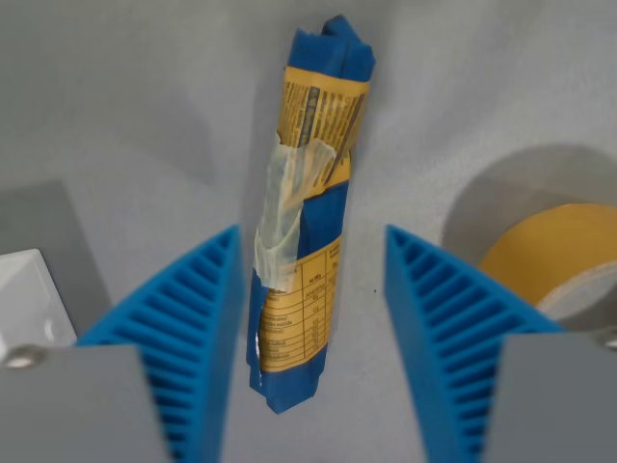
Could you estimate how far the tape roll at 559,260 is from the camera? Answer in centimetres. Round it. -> Roughly 21 centimetres.
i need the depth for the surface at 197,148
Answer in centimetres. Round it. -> Roughly 23 centimetres.
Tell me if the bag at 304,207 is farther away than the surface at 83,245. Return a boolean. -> False
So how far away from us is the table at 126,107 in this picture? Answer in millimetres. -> Roughly 226 millimetres.
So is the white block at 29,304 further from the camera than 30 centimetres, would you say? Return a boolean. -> False
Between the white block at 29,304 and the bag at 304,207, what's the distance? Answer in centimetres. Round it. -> Roughly 12 centimetres.
